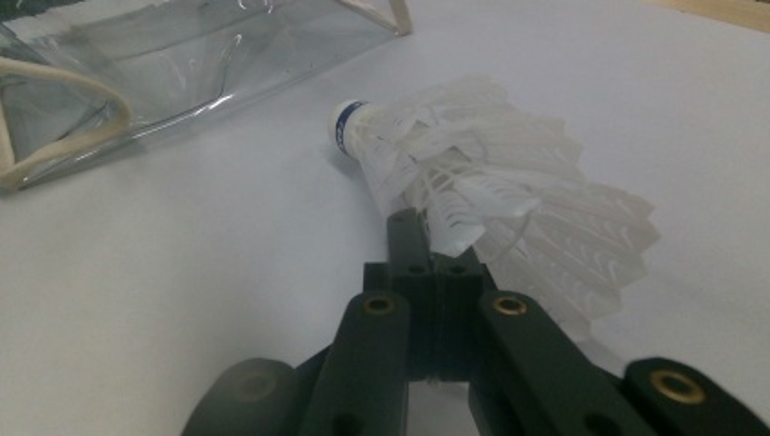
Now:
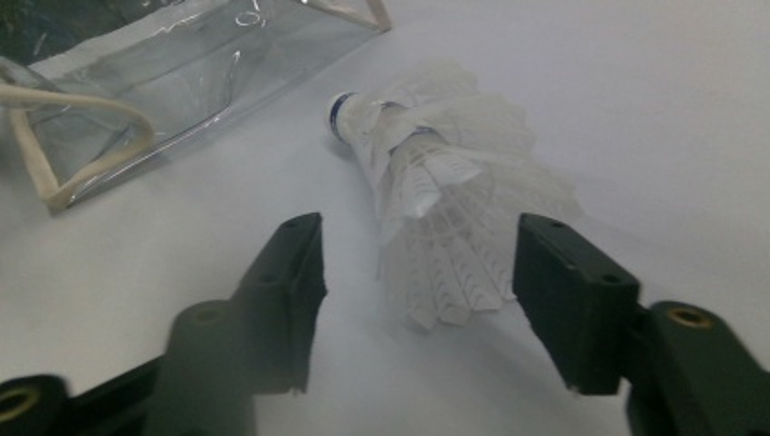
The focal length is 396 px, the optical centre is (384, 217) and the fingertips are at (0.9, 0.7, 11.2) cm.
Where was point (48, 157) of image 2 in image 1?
[9, 127]
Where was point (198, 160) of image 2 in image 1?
[178, 154]
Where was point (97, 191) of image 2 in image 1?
[55, 175]
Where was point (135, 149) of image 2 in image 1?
[107, 133]
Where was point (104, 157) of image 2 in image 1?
[70, 137]
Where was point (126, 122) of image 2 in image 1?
[103, 100]
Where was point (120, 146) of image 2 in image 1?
[91, 127]
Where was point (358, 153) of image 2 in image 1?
[367, 172]
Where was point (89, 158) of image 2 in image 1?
[54, 137]
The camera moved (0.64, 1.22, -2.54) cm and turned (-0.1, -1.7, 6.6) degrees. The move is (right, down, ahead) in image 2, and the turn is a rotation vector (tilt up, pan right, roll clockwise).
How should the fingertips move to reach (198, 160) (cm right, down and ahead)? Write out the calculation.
Match in image 1: (178, 154)
Lens distortion: small
Corrected for the turn = (178, 154) rotated by (0.1, 1.7, -6.6) degrees = (187, 177)
Shift in y = 177 - 160 = 17 px
Pixels from centre = 177 - 217 = -40 px
Depth = (focal length · move down - pixels from centre · move ahead) / shift = (396 · 1.22 - (-40) · (-2.54)) / 17 = (483.12 - 101.6) / 17 = 381.52 / 17 = 22.4 cm
Right of the camera = (x - centre x) · depth / focal length = (198 - 384) · 22.4 / 396 = -10.5 cm
Down from the camera = (y - centre y) · depth / focal length = (160 - 217) · 22.4 / 396 = -3.2 cm
From the fingertips = (right, down, depth) - fingertips = (-10.5, -3.2, 22.4) - (0.9, 0.7, 11.2) = (-11.4, -3.9, 11.2) cm
Is that point where the fingertips would close? no
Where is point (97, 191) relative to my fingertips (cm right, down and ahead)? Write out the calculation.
Match in image 1: (55, 175)
Lens distortion: small
Corrected for the turn = (55, 175) rotated by (0.1, 1.7, -6.6) degrees = (72, 212)
Shift in x = 72 - 97 = -25 px
Pixels from centre = 72 - 384 = -312 px
Depth = (focal length · move right - pixels from centre · move ahead) / shift = (396 · 0.64 - (-312) · (-2.54)) / (-25) = (253.44 - 792.48) / (-25) = -539.04 / (-25) = 21.6 cm
Right of the camera ≈ -15.9 cm
Down from the camera ≈ -1.4 cm
From the fingertips = (right, down, depth) - fingertips = (-15.9, -1.4, 21.6) - (0.9, 0.7, 11.2) = (-16.8, -2.1, 10.4) cm
Is that point where the fingertips would close? no
